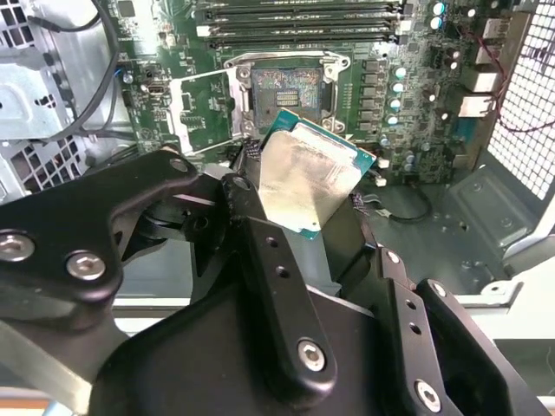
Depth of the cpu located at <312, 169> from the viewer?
142 mm
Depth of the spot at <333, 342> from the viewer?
75 mm
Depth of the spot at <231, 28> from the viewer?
262 mm
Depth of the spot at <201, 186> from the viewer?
110 mm
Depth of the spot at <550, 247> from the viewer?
206 mm
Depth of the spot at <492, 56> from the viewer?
254 mm
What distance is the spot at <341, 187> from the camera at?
147 mm
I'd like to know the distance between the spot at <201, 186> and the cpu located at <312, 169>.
51 mm
